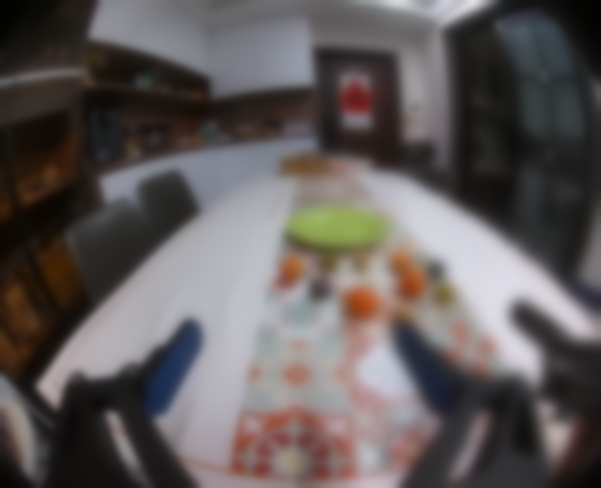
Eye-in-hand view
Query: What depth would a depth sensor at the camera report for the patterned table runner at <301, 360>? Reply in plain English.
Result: Around 22.5 cm.
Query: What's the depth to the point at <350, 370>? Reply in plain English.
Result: 20.9 cm or so.
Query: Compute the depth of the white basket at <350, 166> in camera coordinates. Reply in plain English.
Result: It's roughly 118.1 cm from the lens.
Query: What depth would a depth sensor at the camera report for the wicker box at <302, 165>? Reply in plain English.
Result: I'd say 121.5 cm.
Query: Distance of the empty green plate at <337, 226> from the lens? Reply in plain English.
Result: 52.4 cm.
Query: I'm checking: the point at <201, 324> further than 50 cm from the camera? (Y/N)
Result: N.
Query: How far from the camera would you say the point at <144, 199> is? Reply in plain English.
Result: I'd estimate 93.8 cm.
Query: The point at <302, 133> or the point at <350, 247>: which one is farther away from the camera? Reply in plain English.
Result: the point at <302, 133>
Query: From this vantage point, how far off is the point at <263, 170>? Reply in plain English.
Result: The depth is 216.7 cm.
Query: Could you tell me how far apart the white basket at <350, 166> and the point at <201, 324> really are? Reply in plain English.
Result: 115.2 cm
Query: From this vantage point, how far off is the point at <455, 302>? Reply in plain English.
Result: Depth: 27.4 cm.
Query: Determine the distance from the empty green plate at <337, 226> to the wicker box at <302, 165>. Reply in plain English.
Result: 81.7 cm
